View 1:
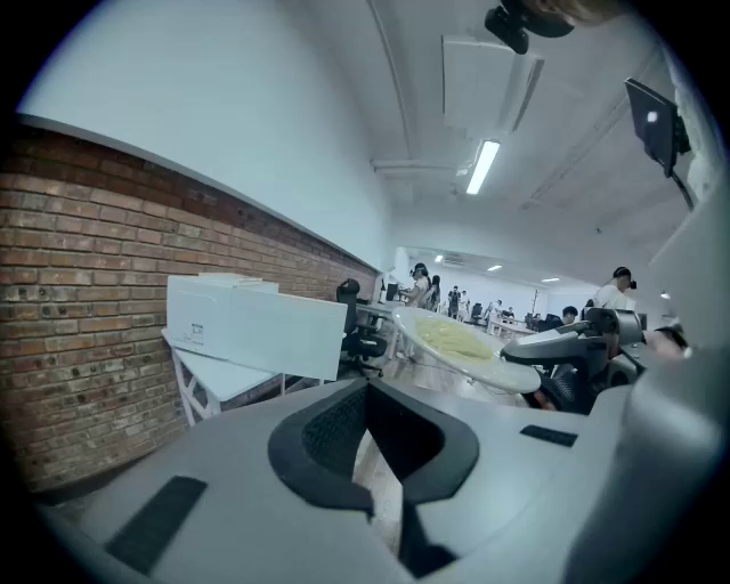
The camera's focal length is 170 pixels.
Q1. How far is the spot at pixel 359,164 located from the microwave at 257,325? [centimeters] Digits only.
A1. 209

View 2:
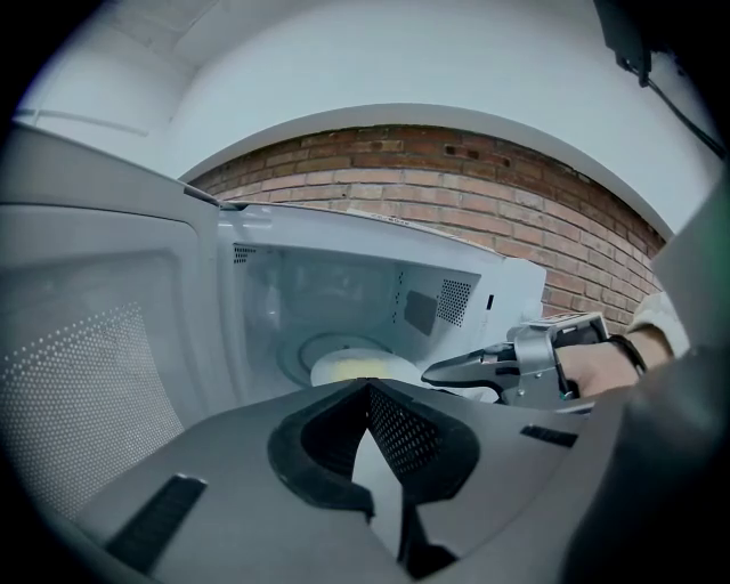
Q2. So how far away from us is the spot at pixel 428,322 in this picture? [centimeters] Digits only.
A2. 31

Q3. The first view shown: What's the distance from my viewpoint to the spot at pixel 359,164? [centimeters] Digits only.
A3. 176

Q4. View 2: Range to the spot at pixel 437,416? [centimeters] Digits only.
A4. 6

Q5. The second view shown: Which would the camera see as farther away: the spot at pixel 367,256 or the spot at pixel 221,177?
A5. spot at pixel 221,177

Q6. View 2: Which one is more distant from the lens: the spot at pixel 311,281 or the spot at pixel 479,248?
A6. spot at pixel 311,281

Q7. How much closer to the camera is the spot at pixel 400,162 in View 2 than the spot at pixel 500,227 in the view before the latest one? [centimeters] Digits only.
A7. 239

